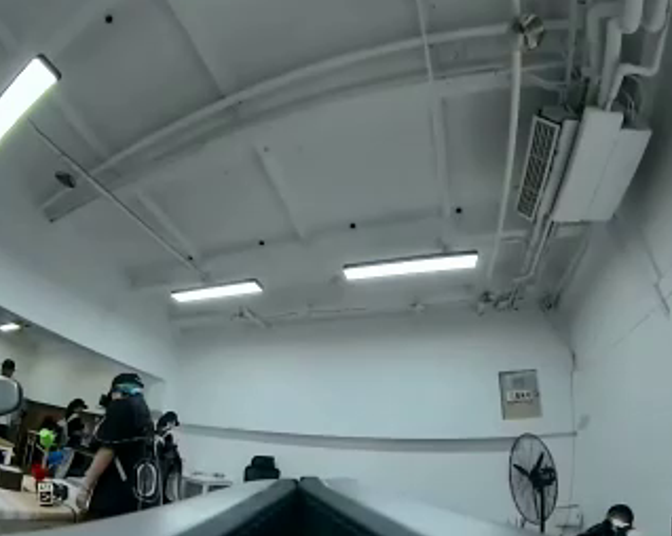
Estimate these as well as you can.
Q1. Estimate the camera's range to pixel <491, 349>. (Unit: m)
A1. 3.732

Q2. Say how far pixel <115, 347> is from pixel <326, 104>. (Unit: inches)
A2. 161.1

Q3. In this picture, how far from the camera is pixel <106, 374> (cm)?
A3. 480.7

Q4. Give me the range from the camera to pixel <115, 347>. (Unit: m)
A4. 3.761

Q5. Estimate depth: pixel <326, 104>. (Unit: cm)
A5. 219.3

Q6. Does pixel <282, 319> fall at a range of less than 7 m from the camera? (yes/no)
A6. yes

